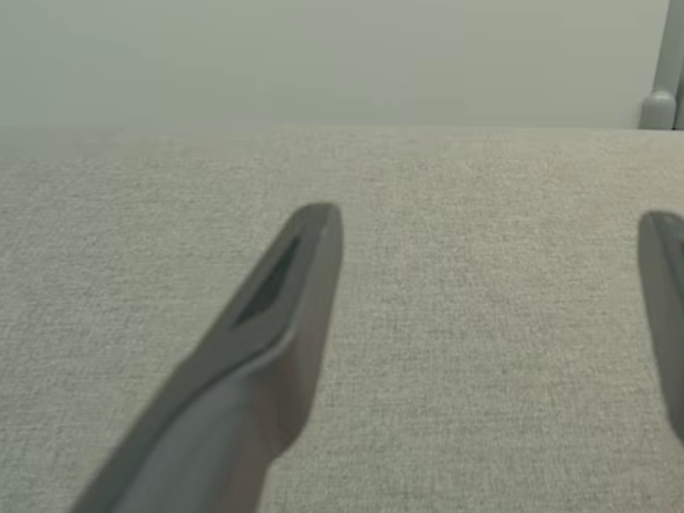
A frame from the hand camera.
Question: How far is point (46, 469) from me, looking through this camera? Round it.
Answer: approx. 10 inches

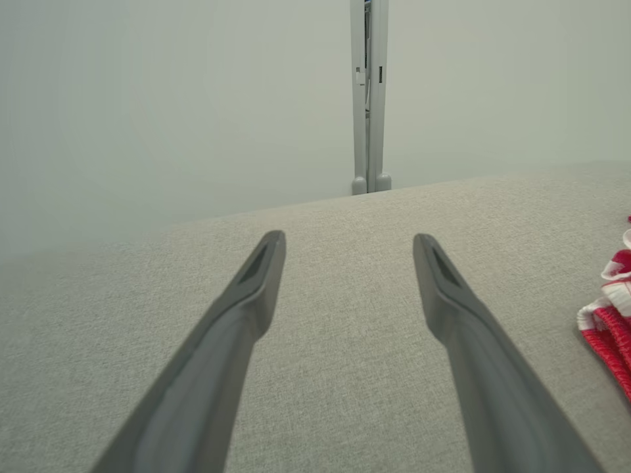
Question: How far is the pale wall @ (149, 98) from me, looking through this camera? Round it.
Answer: approx. 26 inches

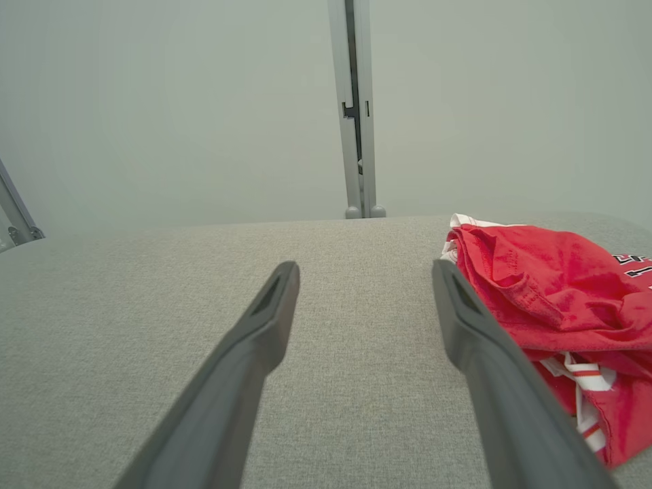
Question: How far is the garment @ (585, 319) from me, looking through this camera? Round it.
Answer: approx. 8 inches

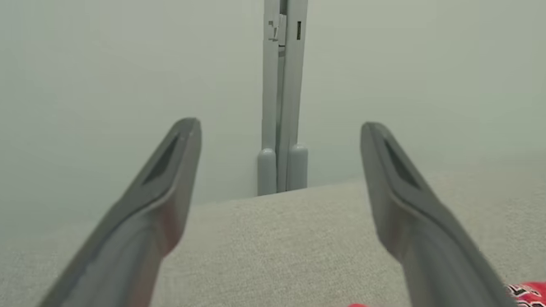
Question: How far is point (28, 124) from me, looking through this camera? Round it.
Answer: approx. 26 inches

